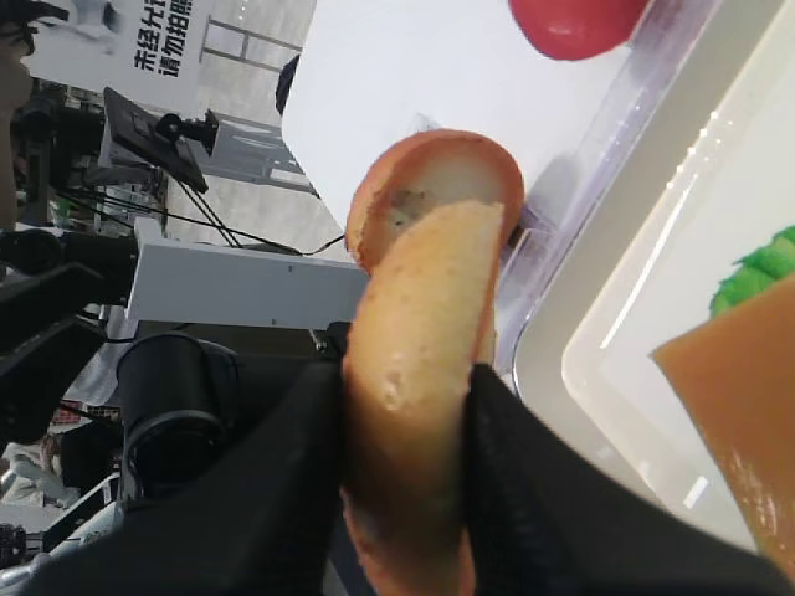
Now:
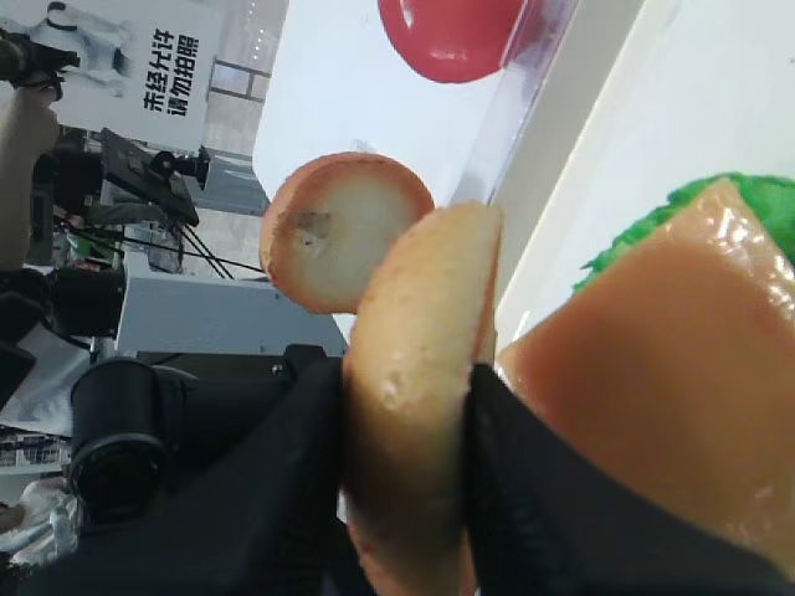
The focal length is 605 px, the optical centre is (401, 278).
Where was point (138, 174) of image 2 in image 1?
[145, 137]
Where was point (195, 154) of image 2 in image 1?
[202, 118]
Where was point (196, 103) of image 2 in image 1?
[189, 64]
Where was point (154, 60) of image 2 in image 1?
[146, 17]
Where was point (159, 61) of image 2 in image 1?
[151, 18]
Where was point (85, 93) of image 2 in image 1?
[73, 49]
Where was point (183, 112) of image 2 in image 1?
[175, 72]
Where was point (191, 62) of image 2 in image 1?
[185, 21]
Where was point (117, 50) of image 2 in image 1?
[108, 4]
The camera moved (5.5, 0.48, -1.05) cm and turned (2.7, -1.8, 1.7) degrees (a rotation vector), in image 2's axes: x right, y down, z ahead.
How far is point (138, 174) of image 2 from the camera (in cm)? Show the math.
In image 1: (145, 137)
Lens distortion: small
With the camera's turn undone = (145, 137) rotated by (-2.7, 1.8, -1.7) degrees = (166, 176)
Parallax in x = 166 - 138 = 28 px
Pixels from centre = 166 - 401 = -235 px
Depth = (focal length * move right - pixels from centre * move ahead) / parallax = (605 * 5.5 - (-235) * (-1.05)) / 28 = (3327.5 - 246.75) / 28 = 3080.75 / 28 = 110.0 cm
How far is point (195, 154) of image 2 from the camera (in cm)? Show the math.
In image 1: (202, 118)
Lens distortion: small
With the camera's turn undone = (202, 118) rotated by (-2.7, 1.8, -1.7) degrees = (221, 155)
Parallax in x = 221 - 195 = 26 px
Pixels from centre = 221 - 401 = -180 px
Depth = (focal length * move right - pixels from centre * move ahead) / parallax = (605 * 5.5 - (-180) * (-1.05)) / 26 = (3327.5 - 189) / 26 = 3138.5 / 26 = 120.7 cm
